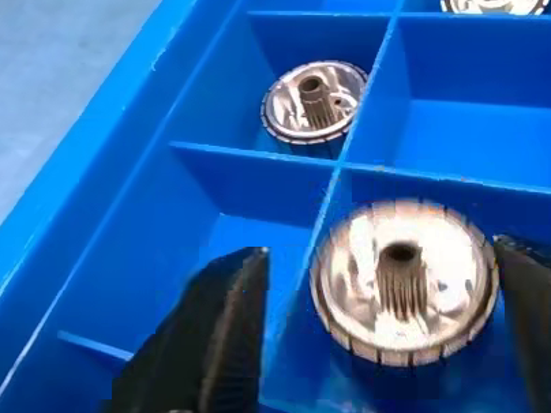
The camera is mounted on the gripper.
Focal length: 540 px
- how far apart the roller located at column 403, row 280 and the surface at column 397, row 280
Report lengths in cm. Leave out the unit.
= 0.1
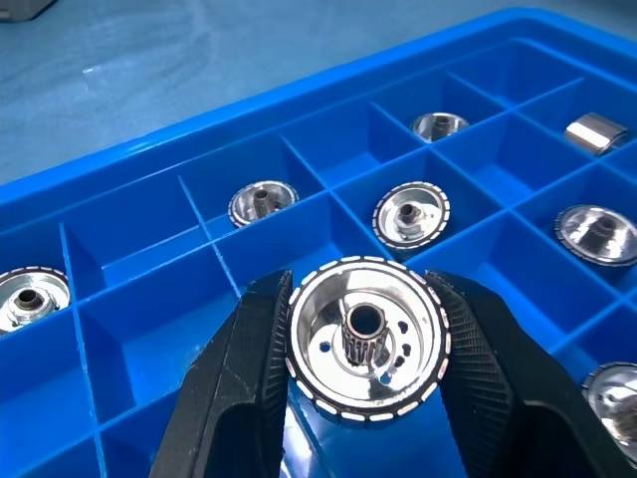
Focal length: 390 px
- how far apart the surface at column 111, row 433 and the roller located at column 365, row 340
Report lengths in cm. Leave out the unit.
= 9.0
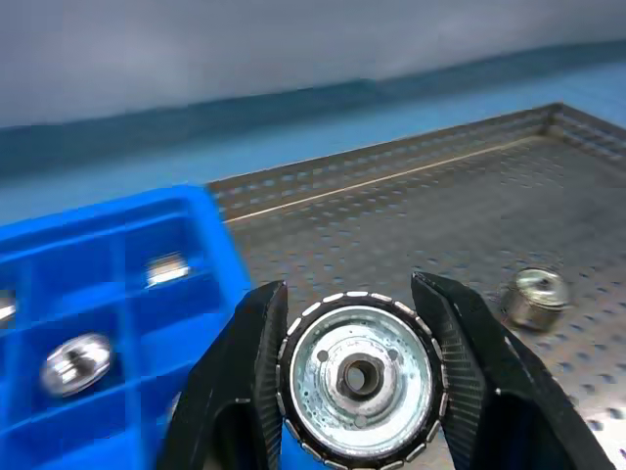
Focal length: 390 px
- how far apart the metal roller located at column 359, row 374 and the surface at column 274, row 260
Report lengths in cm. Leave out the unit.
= 24.6
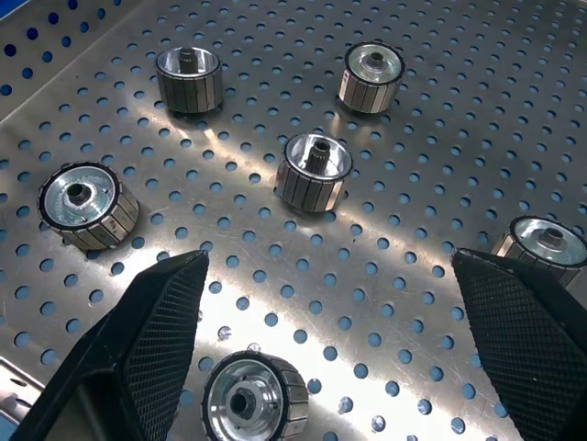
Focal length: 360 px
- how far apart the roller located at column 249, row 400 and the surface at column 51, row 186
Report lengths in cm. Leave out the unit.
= 13.5
